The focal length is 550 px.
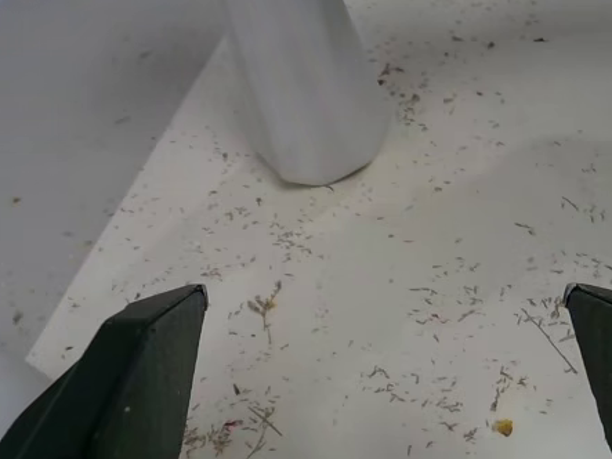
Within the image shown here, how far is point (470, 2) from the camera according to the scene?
0.41m

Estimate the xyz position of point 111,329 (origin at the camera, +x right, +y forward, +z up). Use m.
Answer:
(-0.028, 0.080, -0.015)

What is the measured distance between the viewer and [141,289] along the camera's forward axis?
29.6cm

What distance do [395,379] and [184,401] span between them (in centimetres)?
14.0

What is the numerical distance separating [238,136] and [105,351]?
0.30 metres

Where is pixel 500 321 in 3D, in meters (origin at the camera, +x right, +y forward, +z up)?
(0.081, 0.220, -0.038)

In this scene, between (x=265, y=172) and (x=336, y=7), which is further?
(x=265, y=172)

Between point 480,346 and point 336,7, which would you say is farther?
point 336,7

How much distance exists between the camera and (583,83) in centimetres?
30.7

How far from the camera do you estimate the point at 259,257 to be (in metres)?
0.29

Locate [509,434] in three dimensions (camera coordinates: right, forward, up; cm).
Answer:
(7.3, 18.9, -7.4)

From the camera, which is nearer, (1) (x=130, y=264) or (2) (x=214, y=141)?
(1) (x=130, y=264)

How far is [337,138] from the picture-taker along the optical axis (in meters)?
0.28

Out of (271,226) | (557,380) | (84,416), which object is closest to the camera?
(84,416)

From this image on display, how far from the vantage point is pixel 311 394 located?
224 mm

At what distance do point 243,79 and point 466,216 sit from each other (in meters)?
0.13

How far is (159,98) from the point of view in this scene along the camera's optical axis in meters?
0.43

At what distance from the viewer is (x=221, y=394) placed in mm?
237

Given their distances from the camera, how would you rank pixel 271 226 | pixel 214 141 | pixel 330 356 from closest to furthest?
pixel 330 356
pixel 271 226
pixel 214 141

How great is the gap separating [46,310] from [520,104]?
29.2cm

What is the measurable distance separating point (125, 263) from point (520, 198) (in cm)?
21.7

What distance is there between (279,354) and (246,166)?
0.14 meters

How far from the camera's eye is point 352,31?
0.27m
